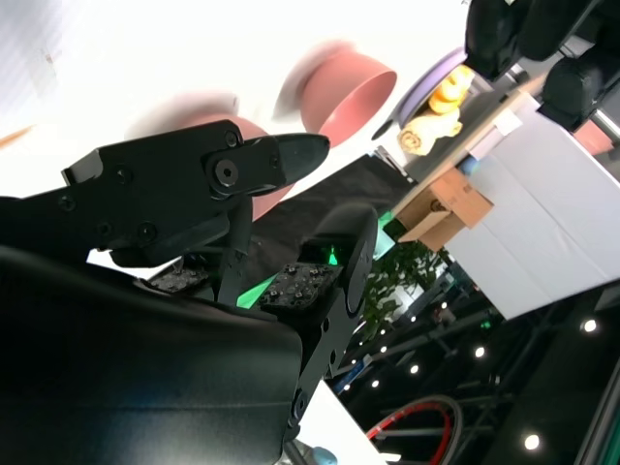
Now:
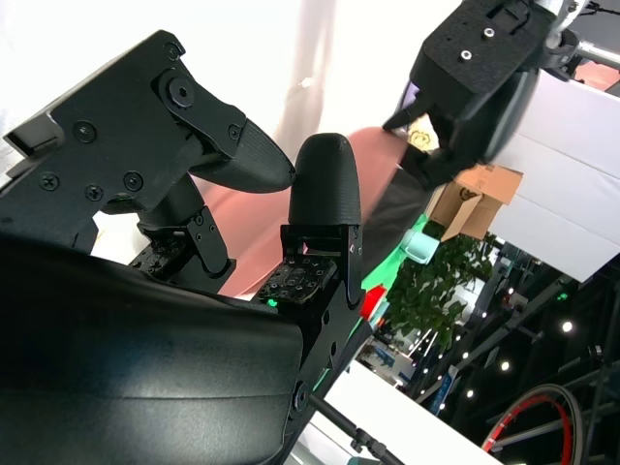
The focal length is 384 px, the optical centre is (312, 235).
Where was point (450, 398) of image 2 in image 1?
[356, 383]
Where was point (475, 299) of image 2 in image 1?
[410, 303]
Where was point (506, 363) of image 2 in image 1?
[415, 367]
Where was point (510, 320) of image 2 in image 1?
[433, 330]
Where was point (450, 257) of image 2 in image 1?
[402, 258]
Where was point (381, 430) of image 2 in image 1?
hidden
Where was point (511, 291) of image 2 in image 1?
[444, 305]
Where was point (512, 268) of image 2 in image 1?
[453, 286]
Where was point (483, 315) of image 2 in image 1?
[412, 319]
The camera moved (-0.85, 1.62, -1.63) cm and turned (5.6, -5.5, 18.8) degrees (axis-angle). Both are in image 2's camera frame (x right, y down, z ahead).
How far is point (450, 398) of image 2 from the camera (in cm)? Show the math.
Match in image 1: (356, 383)
Lens distortion: small
Without the rotation = (356, 383) rotated by (-5.6, 5.5, -18.8) degrees = (451, 401)
Disparity in y = 401 - 398 = 3 px, too small to triangulate
Depth by eye ≈ 532.1 cm
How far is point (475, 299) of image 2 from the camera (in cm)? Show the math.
Match in image 1: (410, 303)
Lens distortion: small
Without the rotation = (410, 303) rotated by (-5.6, 5.5, -18.8) degrees = (476, 301)
Disparity in y = 301 - 299 = 2 px, too small to triangulate
Depth by eye ≈ 489.6 cm
